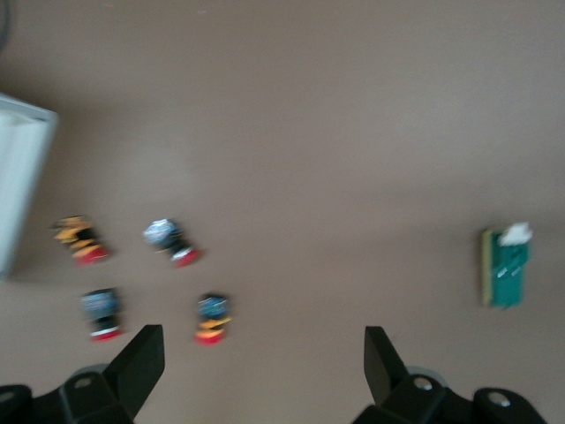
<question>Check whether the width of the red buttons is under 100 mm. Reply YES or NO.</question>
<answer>YES.</answer>
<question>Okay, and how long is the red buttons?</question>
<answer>86 mm.</answer>
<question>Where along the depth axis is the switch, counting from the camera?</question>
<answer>529 mm.</answer>
